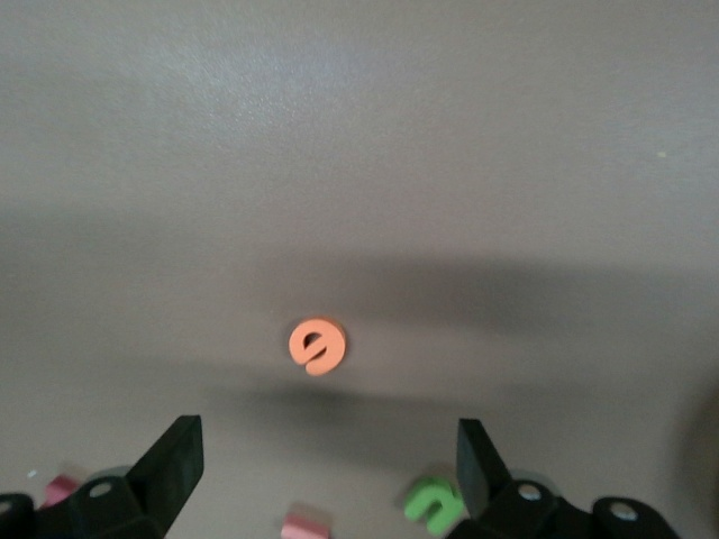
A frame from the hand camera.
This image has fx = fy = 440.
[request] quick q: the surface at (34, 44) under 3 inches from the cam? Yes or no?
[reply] no
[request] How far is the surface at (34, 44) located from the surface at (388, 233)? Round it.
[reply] around 7 inches
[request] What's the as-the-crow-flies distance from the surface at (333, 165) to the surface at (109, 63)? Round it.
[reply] around 4 inches
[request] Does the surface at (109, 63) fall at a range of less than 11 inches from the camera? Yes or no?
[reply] yes
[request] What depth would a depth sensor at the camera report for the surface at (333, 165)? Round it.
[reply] around 8 inches
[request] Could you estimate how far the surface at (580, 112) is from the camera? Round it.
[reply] around 7 inches
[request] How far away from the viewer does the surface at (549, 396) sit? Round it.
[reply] around 8 inches
